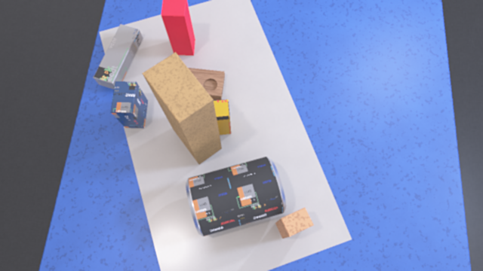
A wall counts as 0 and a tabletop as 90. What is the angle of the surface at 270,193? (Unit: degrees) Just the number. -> 67
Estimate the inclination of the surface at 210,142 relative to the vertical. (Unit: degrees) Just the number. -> 0
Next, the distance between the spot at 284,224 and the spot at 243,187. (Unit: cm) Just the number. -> 6.3
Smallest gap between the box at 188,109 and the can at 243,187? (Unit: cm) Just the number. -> 2.3
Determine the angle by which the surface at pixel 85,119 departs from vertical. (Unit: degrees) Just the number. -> 90
